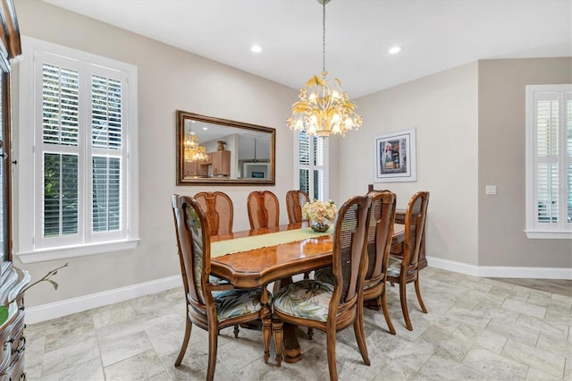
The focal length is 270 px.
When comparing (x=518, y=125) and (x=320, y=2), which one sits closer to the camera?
(x=320, y=2)

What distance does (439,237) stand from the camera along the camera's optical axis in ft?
12.8

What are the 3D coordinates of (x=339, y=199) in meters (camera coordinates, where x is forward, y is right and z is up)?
(5.34, 1.05, -0.19)

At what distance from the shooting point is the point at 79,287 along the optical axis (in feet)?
8.29

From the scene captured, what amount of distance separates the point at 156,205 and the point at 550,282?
4.76 metres

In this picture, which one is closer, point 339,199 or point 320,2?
point 320,2

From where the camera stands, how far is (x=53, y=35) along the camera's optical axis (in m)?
2.41

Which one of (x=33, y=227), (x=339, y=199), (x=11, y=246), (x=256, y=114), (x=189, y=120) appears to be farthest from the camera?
(x=339, y=199)

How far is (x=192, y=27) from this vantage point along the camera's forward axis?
2.76 metres

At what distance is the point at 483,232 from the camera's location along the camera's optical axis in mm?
3525

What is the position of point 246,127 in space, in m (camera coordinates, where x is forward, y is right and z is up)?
(3.78, -0.56, 0.88)

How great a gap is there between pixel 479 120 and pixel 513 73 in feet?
2.39

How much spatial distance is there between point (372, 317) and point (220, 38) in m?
3.22

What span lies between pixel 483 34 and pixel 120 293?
470 centimetres

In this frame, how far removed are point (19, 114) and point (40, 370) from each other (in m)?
1.97

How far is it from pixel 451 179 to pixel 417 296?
81.1 inches

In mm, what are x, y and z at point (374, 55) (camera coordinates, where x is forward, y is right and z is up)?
(3373, 1114, 1684)

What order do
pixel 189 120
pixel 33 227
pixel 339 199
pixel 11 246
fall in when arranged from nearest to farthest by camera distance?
1. pixel 11 246
2. pixel 33 227
3. pixel 189 120
4. pixel 339 199

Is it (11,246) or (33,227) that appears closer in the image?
(11,246)

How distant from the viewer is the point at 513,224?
348cm

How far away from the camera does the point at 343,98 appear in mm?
2537

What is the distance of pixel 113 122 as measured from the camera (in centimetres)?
274

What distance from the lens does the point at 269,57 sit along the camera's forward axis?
134 inches
